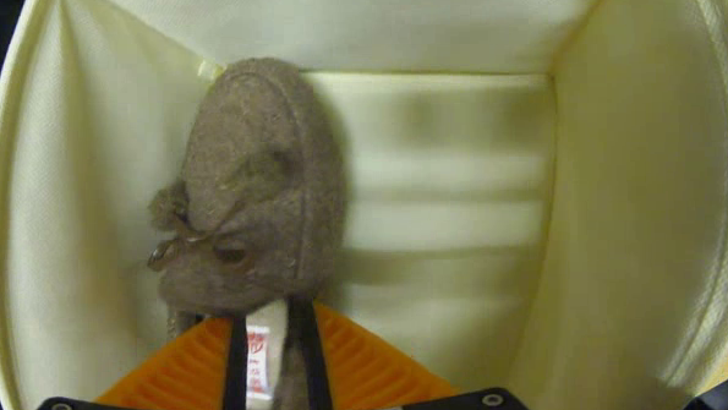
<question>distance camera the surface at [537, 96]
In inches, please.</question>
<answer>approx. 8.8in</answer>
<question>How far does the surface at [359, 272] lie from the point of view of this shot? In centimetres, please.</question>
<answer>approx. 24.8cm</answer>
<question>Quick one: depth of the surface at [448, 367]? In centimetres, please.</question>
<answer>approx. 24.4cm</answer>
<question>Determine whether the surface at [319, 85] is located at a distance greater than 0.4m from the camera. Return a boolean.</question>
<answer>false</answer>
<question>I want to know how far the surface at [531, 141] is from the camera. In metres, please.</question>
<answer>approx. 0.226m</answer>
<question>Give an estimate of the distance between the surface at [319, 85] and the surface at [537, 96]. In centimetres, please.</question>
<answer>approx. 13.7cm</answer>
